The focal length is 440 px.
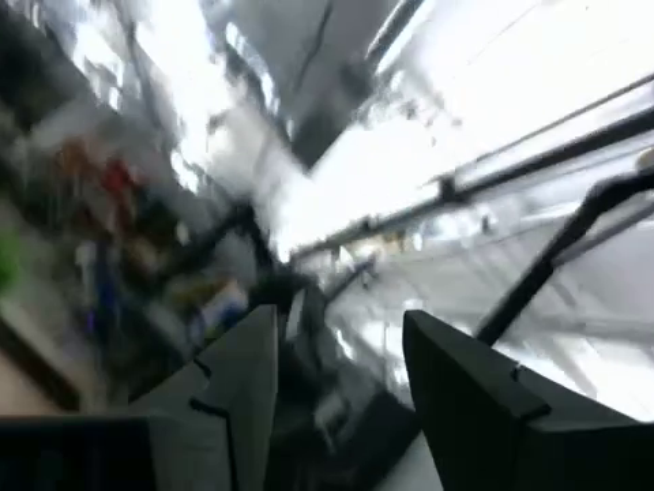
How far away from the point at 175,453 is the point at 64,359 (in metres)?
0.679

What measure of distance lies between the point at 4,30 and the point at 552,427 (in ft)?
12.299

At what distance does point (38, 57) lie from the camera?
2846 millimetres

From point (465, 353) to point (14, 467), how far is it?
6.9 cm

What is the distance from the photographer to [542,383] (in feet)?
0.231

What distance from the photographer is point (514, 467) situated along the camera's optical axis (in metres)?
0.063

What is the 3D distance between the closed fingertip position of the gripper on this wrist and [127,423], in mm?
78

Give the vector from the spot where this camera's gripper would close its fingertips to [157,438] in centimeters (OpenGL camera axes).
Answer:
(-1.8, 0.6, 7.5)

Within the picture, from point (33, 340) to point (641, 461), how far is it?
681 mm

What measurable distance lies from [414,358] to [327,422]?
1.122ft

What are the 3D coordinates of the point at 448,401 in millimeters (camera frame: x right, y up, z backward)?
(22, -29, -81)

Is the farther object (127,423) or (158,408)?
(158,408)

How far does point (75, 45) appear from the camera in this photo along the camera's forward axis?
2.664 metres

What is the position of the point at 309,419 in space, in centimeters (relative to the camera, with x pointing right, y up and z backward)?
(-1.6, -16.3, -40.9)

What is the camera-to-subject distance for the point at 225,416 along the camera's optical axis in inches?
2.23

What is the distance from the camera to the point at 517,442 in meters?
0.062

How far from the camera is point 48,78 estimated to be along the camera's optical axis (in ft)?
9.406

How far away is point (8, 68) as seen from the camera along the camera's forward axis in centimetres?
280.0

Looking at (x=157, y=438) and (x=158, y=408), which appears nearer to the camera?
(x=157, y=438)

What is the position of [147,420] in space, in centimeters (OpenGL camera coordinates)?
(-1.4, -1.4, -3.5)

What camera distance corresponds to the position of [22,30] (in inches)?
110.60
